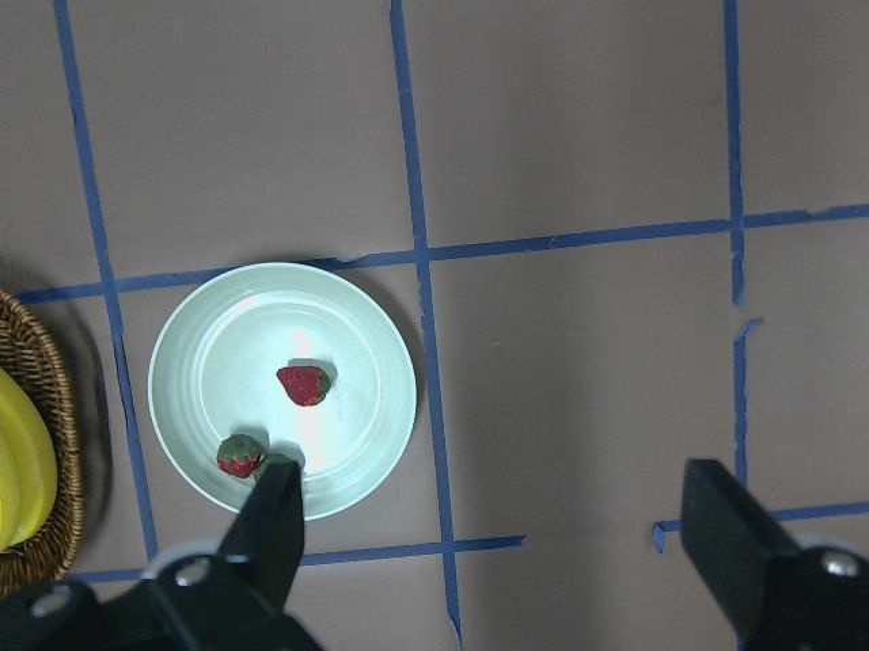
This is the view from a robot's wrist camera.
- teleop here, will the red strawberry @ 306,385 fit between the pads at 2.8 inches open? Write 1 for yes and 0 for no.
- 1
